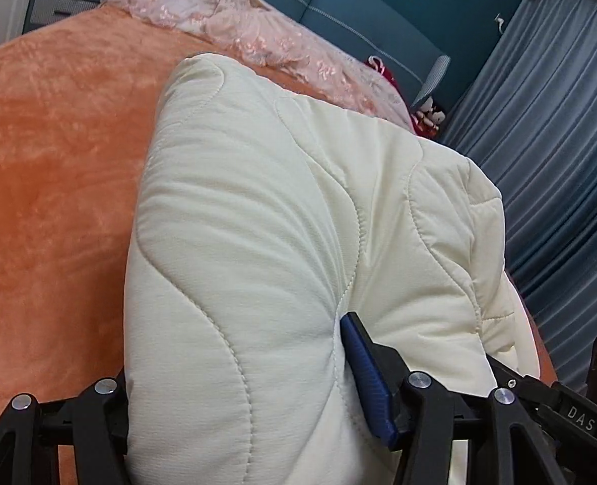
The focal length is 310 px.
How much is the distance from point (48, 20) to point (209, 144)? Use mm. Just the number.
1719
How much is the distance from point (241, 197) to point (410, 45)? Use mm. Just the number.
1992
How much is the distance from point (409, 90) to point (313, 42)? Use mm. Just the number.
861
am i right that point (313, 42) is further from camera than point (31, 189)
(Y/N)
Y
From this vantage point, how far off is point (410, 45)? Use mm. Just the number.
1534
What's the z-distance of point (48, 20) from the camera? Use mm. Just the number.
834
What distance is point (209, 144) from the camera at? Use mm. Just the number.
112
Point (409, 90) and point (241, 197): which is further from the camera?
point (409, 90)
